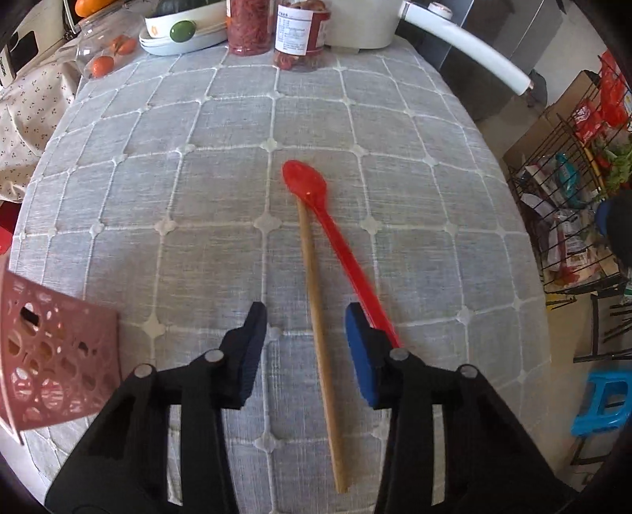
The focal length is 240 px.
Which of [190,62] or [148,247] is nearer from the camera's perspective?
[148,247]

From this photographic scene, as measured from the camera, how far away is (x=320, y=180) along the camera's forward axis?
6.71 inches

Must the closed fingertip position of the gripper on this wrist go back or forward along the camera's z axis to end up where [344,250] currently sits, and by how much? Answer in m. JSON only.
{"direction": "forward", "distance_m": 0.025}

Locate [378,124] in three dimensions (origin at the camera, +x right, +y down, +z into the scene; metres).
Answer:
(0.070, -0.119, 0.205)

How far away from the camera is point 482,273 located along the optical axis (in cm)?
16.2

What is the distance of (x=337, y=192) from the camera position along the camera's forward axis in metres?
0.173

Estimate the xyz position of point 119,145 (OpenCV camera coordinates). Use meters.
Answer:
(-0.180, -0.100, 0.168)

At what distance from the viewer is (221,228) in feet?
0.506

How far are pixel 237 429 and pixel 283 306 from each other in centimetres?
8.4

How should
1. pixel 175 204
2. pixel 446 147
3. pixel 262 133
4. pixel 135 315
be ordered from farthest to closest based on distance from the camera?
pixel 446 147 > pixel 262 133 > pixel 175 204 > pixel 135 315

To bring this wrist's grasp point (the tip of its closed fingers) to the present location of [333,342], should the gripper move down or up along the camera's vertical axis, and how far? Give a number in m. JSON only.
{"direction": "down", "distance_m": 0.020}

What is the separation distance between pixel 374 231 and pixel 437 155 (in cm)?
11.8

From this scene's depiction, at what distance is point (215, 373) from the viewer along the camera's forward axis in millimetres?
71

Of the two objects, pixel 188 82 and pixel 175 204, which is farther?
pixel 188 82

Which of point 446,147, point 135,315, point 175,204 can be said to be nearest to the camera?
point 135,315

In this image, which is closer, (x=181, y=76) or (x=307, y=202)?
(x=307, y=202)

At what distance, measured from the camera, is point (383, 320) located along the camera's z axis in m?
0.140

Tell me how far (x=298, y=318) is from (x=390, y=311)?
59 millimetres

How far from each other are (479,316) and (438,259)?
6.0cm

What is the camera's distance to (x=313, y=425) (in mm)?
117

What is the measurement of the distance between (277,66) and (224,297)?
259 mm

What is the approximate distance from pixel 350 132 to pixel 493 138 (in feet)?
3.370

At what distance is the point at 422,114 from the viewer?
0.726 ft

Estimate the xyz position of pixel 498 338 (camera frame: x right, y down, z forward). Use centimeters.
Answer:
(15.9, 7.4, 14.3)

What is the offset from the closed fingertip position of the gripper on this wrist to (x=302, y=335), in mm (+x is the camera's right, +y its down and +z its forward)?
(-1, 16, 6)

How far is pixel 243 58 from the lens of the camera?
228 mm

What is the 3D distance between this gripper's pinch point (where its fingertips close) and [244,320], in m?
0.037
